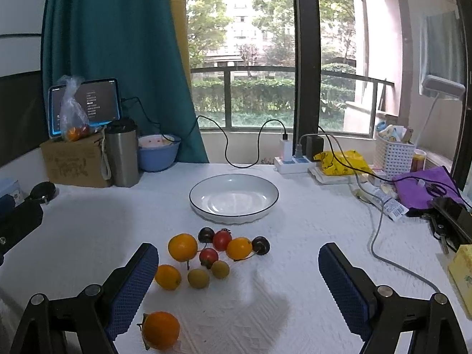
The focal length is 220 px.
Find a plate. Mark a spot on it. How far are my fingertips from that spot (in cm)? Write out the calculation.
Where the fingertips would meet: at (239, 243), depth ≈ 12.9 cm
Plate: at (234, 195), depth ≈ 48.0 cm
Ahead = object depth - fingertip depth = 48.0 - 12.9 = 35.1 cm
Right of the fingertips ≈ -0.9 cm
Down from the fingertips ≈ -0.8 cm
Total distance = √(ahead² + right² + down²) = √(35.1² + (-0.9)² + (-0.8)²) = 35.1 cm
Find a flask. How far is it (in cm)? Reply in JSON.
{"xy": [122, 152], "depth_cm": 47.5}
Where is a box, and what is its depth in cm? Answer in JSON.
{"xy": [75, 161], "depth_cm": 47.9}
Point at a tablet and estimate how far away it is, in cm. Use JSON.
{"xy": [96, 102], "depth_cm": 55.8}
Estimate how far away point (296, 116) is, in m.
0.700
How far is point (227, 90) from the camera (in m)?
2.000
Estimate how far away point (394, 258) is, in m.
0.272
